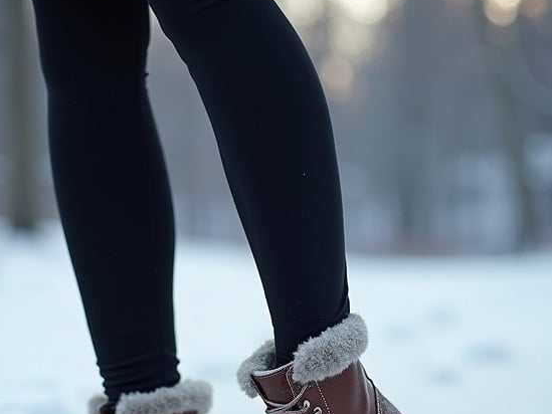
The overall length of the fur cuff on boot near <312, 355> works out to 0.14 metres.
